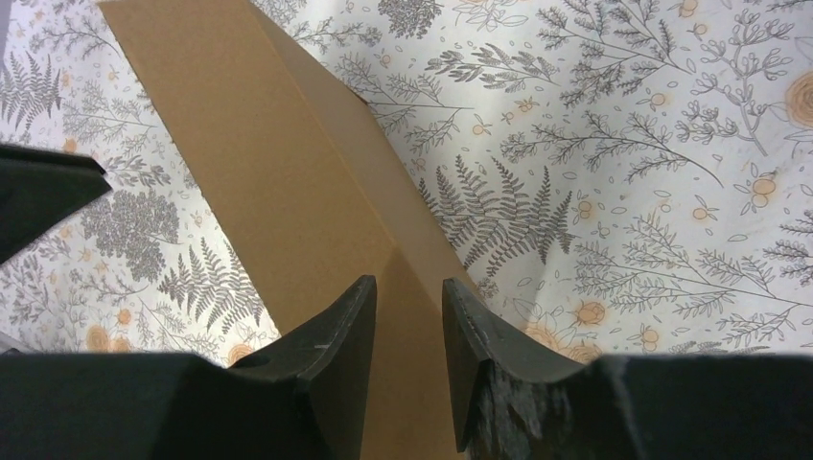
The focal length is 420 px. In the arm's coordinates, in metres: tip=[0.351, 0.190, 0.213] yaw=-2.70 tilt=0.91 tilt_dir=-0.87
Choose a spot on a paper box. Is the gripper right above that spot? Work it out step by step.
Paper box: at (279, 163)
Where the gripper would land: (433, 276)
Gap right in the image ≈ -0.067 m
Gap up in the image ≈ 0.050 m
Image right, in the arm's axes = (cos(yaw), sin(yaw)) = (cos(-2.70), sin(-2.70)) = (-0.904, -0.427)
Image up, in the arm's axes = (-sin(yaw), cos(yaw)) = (0.427, -0.904)
Move = gap right × image right + gap up × image up = -0.067 × (-0.904, -0.427) + 0.050 × (0.427, -0.904) = (0.082, -0.017) m
New position = tip + move = (0.351, 0.190) + (0.082, -0.017) = (0.433, 0.173) m
Distance to move = √(0.082² + (-0.017)²) = 0.084 m
Lined up (within 0.02 m)? 0.084 ≥ 0.02, so no
